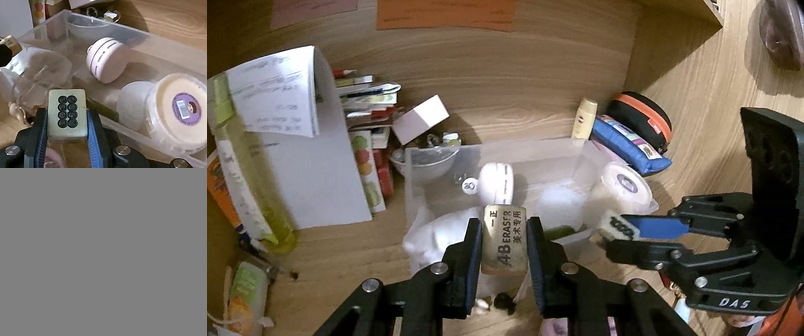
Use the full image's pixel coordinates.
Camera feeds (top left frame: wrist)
Prompt: Which of the white mahjong tile at 68,114 or the eraser at 10,44 is the shorter distance from the camera?
Response: The white mahjong tile is nearer the lens.

Prompt: Find the depth of the white lidded tub at 182,110. I need it in centimetres.
Response: About 14 centimeters.

Prompt: Is point 123,110 farther from the camera than point 28,68? True or false?
Response: True.

Prompt: Distance between the white lidded tub at 182,110 and the eraser at 10,44 please
I need it in centimetres.
Response: About 15 centimeters.

Prompt: What depth does the camera see point 129,85 at? I need it in centimetres.
Response: Roughly 24 centimeters.

